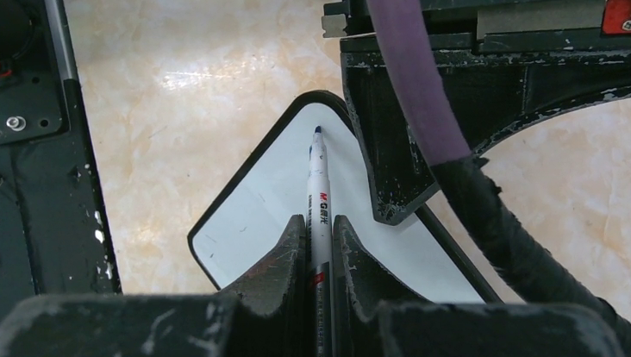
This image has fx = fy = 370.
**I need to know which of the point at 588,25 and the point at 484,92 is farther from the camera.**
The point at 484,92 is farther.

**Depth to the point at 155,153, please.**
The point at 155,153 sits about 34.6 cm away.

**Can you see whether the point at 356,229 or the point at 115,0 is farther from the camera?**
Looks like the point at 115,0.

